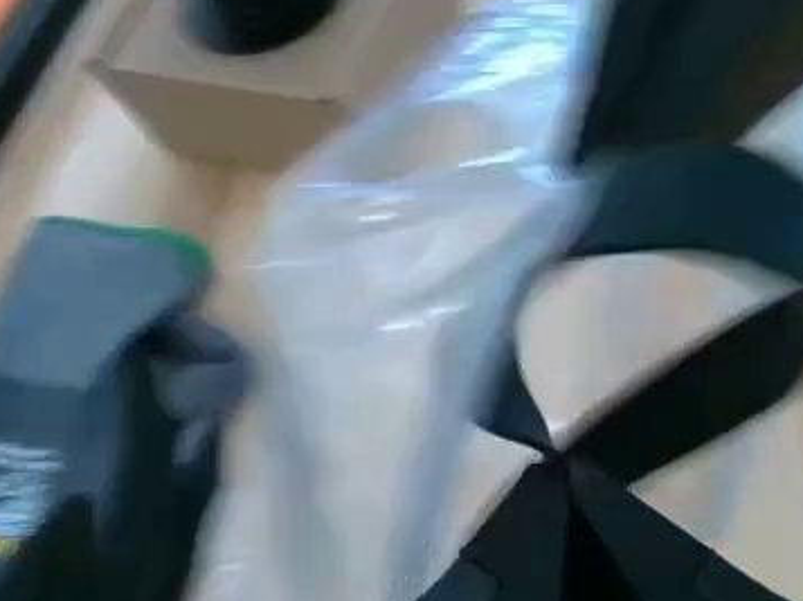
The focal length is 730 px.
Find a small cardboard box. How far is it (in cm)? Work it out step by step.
Location: (237, 111)
Edge pixels: (111, 92), (419, 54)
Size in the image = sqrt((419 - 111)^2 + (92 - 54)^2) = 310 px
Real size ≈ 12.2 cm
Depth = focal length * real size / size in the image = 730 * 12.2 / 310 = 28.7 cm
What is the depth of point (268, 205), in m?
0.299
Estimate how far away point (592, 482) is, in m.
0.096
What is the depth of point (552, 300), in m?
0.263
